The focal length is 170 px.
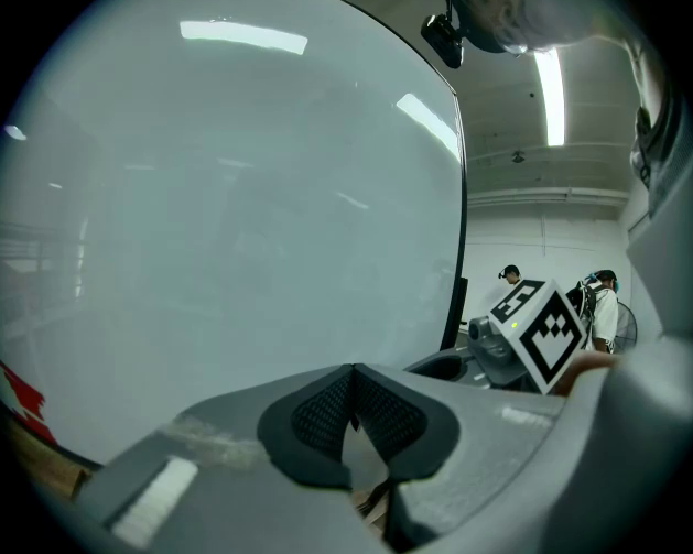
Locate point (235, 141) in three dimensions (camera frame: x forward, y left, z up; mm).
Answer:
(98, 91, 111)

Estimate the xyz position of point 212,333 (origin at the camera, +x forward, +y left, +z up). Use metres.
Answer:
(0.105, 0.104, -0.044)

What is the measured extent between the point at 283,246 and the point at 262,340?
0.272 ft

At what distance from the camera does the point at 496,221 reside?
7.525ft

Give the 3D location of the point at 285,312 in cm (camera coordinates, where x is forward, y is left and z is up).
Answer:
(13.7, 5.3, -3.1)

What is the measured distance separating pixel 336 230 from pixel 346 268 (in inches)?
1.52

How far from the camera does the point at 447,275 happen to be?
26.5 centimetres

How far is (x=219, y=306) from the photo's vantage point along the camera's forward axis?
0.11 metres

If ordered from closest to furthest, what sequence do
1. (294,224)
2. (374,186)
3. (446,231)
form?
(294,224) → (374,186) → (446,231)

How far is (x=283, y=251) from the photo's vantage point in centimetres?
13.3

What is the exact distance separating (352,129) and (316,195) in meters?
0.10

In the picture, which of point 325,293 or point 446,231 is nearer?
point 325,293

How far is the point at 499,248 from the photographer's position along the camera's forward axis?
2229 mm

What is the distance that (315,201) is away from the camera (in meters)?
0.14

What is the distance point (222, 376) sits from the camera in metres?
0.11

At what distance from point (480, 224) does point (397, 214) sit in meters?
3.52

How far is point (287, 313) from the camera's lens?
13.8 centimetres

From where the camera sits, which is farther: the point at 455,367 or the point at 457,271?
the point at 457,271

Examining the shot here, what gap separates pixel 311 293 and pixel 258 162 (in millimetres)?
123

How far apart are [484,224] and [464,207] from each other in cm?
329.8

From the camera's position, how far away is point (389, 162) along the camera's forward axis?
0.609 ft

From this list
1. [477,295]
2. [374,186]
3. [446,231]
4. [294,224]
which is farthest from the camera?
[477,295]

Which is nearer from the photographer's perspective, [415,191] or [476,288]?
[415,191]
